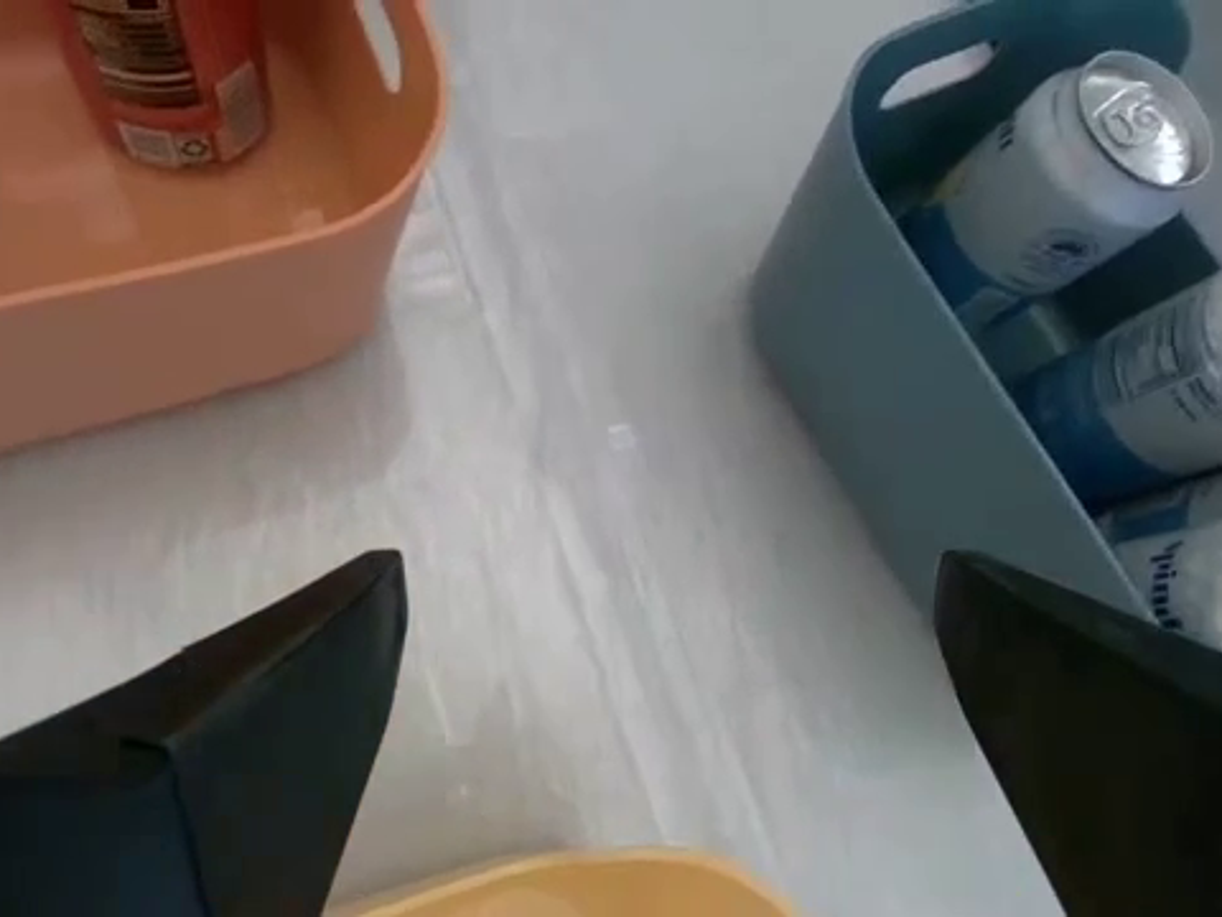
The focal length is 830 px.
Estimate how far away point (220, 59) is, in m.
0.28
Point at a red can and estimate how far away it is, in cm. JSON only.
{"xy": [164, 54], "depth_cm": 26.2}
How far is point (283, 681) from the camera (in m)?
0.07
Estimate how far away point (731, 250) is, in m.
0.38
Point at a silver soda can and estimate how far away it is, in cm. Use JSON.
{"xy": [1062, 187], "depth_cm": 28.5}
